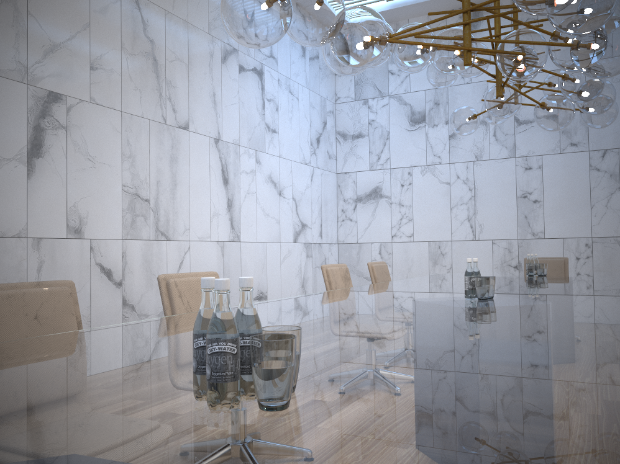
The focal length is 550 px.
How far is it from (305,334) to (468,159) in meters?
7.61

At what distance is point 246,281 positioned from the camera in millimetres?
958

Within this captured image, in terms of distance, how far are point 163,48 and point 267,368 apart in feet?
18.7

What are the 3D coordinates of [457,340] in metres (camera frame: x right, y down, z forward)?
(0.42, 0.31, 1.56)

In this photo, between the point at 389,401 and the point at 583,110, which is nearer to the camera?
the point at 389,401

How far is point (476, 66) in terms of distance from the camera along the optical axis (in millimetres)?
3739

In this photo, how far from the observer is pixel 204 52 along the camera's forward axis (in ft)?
21.5

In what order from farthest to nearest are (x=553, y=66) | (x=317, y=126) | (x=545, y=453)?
(x=317, y=126)
(x=553, y=66)
(x=545, y=453)

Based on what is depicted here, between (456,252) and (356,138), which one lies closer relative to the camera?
(456,252)

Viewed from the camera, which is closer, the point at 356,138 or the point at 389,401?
the point at 389,401

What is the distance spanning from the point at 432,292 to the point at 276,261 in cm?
463

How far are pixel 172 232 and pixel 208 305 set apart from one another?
5.16 m

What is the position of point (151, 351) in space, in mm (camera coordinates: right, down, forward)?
(-419, 317, 1458)

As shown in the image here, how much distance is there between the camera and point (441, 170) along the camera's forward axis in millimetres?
8938

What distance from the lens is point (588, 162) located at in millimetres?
7959

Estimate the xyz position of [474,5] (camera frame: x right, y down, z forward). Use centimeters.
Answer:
(86, -119, 289)

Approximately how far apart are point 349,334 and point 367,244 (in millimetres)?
7841

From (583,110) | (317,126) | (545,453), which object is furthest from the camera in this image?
(317,126)

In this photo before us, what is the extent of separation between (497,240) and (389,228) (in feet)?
5.76

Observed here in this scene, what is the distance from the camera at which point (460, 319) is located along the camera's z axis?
2.03m

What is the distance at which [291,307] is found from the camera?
8.42ft

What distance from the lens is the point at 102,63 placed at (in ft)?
17.0

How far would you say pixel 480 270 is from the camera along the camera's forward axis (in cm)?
861
